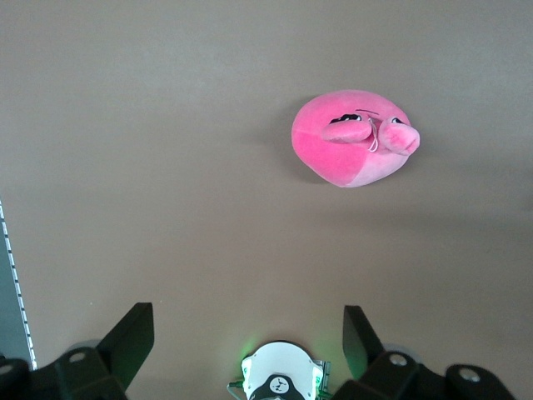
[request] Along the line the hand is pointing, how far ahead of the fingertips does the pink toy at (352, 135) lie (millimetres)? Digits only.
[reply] 233
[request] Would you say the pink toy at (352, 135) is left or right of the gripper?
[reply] right
